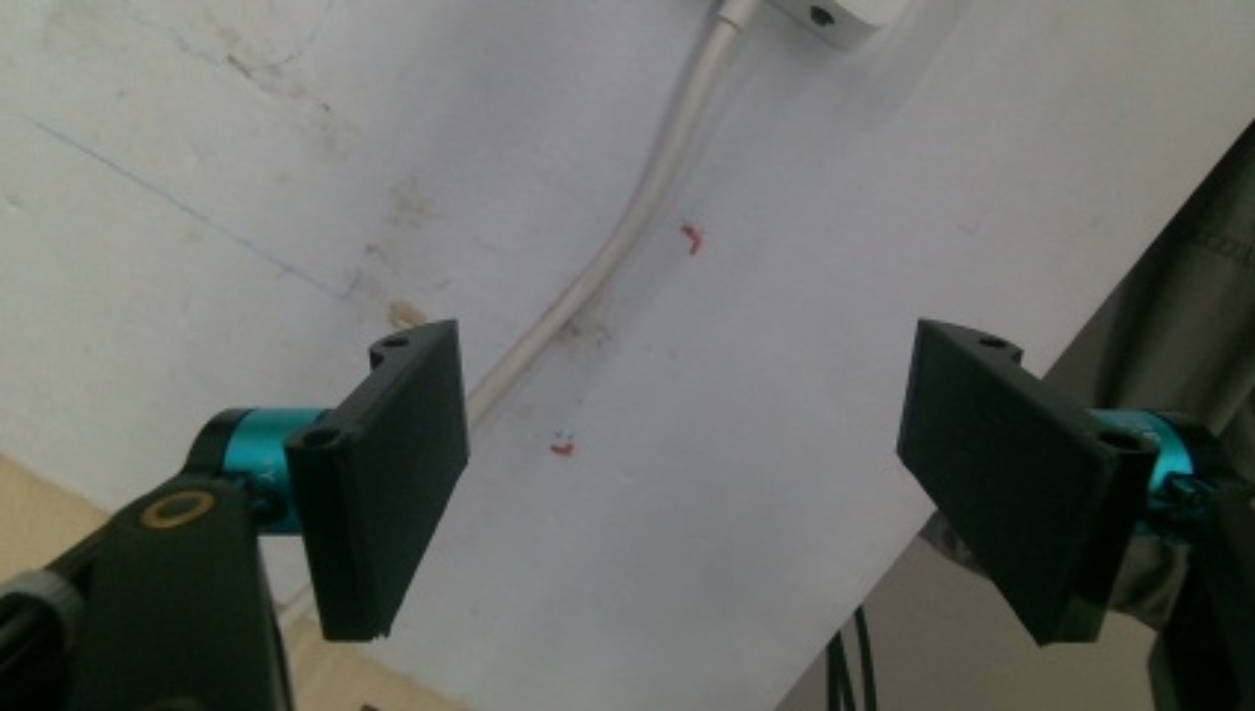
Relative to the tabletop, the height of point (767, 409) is 0.0cm.
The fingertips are 13.1cm off the tabletop.
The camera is 24.1cm above the tabletop.
